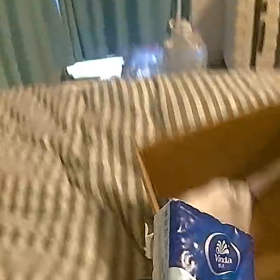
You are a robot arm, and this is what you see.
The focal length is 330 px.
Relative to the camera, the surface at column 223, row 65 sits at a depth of 2350 millimeters.
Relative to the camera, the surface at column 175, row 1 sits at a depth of 2207 millimeters.
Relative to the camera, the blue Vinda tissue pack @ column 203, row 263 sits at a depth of 113 millimeters.
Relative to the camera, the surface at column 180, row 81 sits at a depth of 626 millimeters.
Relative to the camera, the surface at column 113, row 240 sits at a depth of 347 millimeters.
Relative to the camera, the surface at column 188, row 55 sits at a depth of 1765 millimeters.
